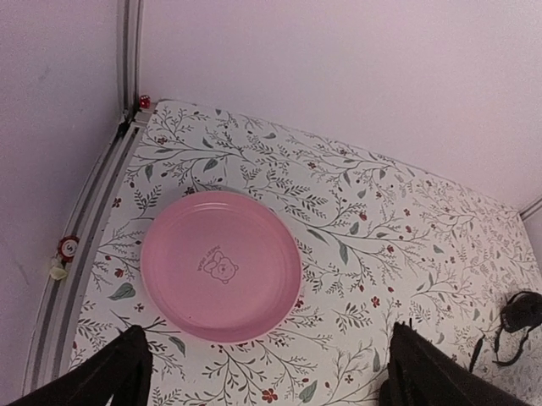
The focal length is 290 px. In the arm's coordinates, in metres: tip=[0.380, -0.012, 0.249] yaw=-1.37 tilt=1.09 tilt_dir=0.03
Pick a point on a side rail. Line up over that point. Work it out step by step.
Side rail: pixel (93, 228)
Where the gripper would land: (203, 364)
Offset right in the image ≈ -0.168 m
Offset up in the image ≈ 0.155 m
Image right, in the arm's axes = (cos(yaw), sin(yaw)) = (cos(-1.37), sin(-1.37)) = (0.199, -0.980)
Image up, in the arm's axes = (-sin(yaw), cos(yaw)) = (0.980, 0.199)
Move = offset right × image right + offset up × image up = -0.168 × (0.199, -0.980) + 0.155 × (0.980, 0.199) = (0.118, 0.195) m
New position = tip + move = (0.380, -0.012) + (0.118, 0.195) = (0.498, 0.183) m
Length of the move = √(0.118² + 0.195²) = 0.228 m
Lined up before moving (within 0.02 m)? 0.228 ≥ 0.02, so no
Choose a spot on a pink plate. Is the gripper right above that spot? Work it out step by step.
Pink plate: pixel (220, 266)
Where the gripper would land: (203, 364)
Offset right in the image ≈ 0.013 m
Offset up in the image ≈ 0.122 m
Image right, in the arm's axes = (cos(yaw), sin(yaw)) = (cos(-1.37), sin(-1.37)) = (0.199, -0.980)
Image up, in the arm's axes = (-sin(yaw), cos(yaw)) = (0.980, 0.199)
Move = offset right × image right + offset up × image up = 0.013 × (0.199, -0.980) + 0.122 × (0.980, 0.199) = (0.122, 0.012) m
New position = tip + move = (0.380, -0.012) + (0.122, 0.012) = (0.502, 0.000) m
Length of the move = √(0.122² + 0.012²) = 0.123 m
Lined up (within 0.02 m)? 0.123 ≥ 0.02, so no
